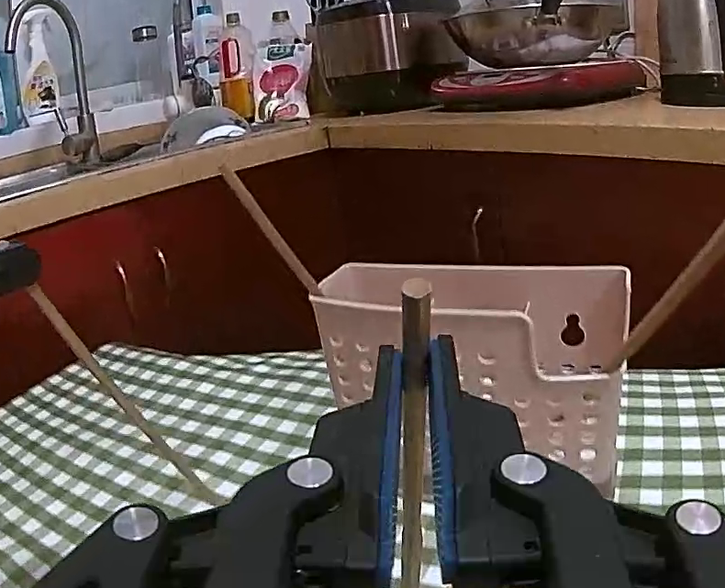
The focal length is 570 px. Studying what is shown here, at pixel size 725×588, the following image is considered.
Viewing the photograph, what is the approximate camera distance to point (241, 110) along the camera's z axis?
1.227m

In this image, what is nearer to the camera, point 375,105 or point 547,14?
point 547,14

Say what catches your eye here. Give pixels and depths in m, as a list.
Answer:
- utensil holder (501,346): 0.291 m

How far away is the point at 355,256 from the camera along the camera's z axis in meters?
1.037

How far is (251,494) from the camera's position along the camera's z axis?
0.077 metres

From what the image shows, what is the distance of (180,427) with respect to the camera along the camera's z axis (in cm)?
48.6

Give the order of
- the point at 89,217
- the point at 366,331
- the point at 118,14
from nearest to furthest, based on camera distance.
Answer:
the point at 366,331
the point at 89,217
the point at 118,14

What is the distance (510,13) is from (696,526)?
0.886m

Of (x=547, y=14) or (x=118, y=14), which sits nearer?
(x=547, y=14)

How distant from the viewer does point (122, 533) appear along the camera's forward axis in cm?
6.7

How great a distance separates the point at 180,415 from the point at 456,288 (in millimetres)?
299

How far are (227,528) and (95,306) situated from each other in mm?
775

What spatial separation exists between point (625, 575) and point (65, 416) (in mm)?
573

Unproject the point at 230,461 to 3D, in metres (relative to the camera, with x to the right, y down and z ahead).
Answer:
(-0.106, 0.136, 0.430)

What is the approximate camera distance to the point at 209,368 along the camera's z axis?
0.582 meters

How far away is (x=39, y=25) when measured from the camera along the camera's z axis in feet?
3.554

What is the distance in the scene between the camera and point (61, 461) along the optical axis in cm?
43.9

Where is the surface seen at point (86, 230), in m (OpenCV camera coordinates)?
(-0.391, -0.078, 0.724)
